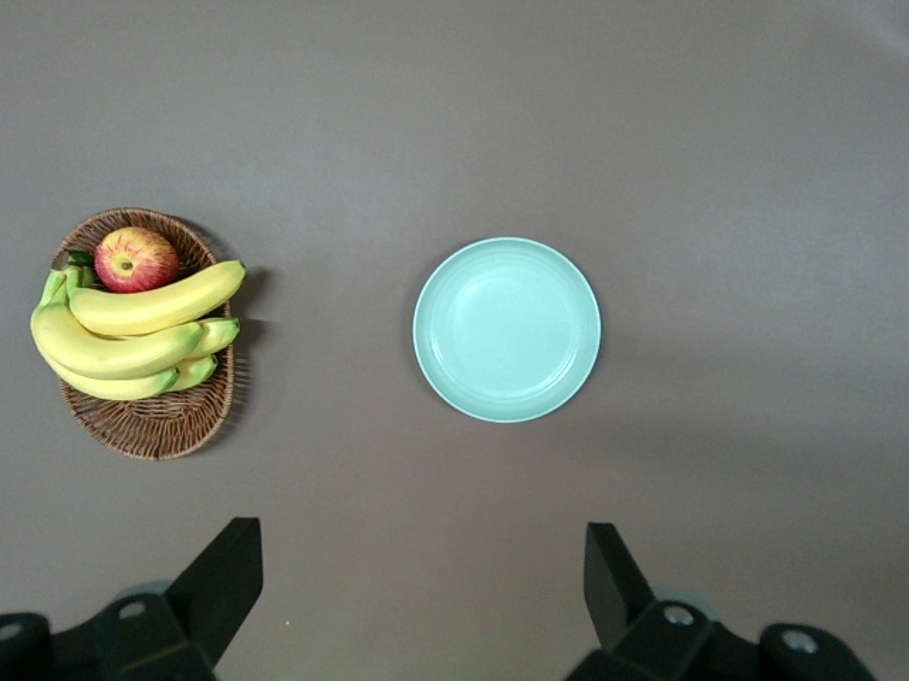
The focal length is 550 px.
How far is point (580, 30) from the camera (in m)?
0.563
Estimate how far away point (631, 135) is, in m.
0.576
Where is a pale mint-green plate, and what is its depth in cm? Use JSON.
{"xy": [506, 318], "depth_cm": 60.5}
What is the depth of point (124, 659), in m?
0.087
